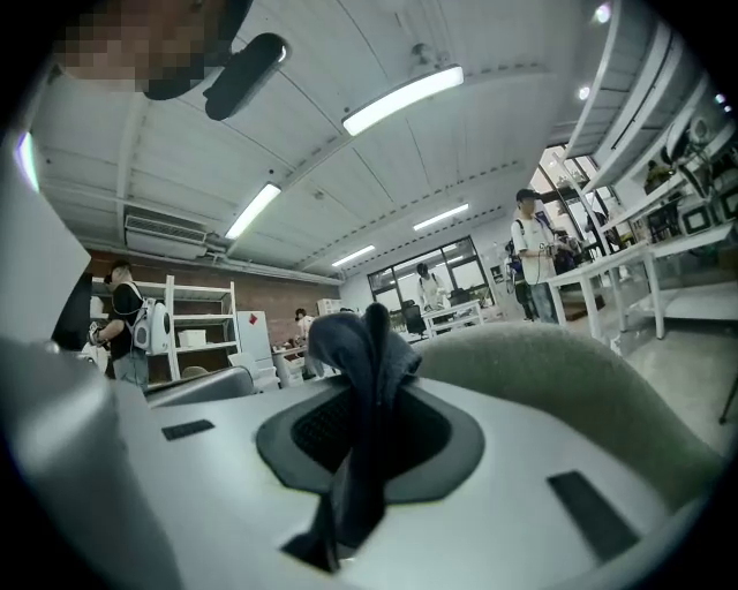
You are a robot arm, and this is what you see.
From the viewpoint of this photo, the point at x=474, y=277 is 446.5 cm away.
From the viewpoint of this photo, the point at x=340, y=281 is 569.1 cm away.
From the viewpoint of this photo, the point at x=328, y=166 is 201.7 cm away.
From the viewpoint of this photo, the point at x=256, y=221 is 249.3 cm away.
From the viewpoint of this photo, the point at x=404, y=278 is 516.6 cm away.
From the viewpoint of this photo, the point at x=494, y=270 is 399.4 cm away.
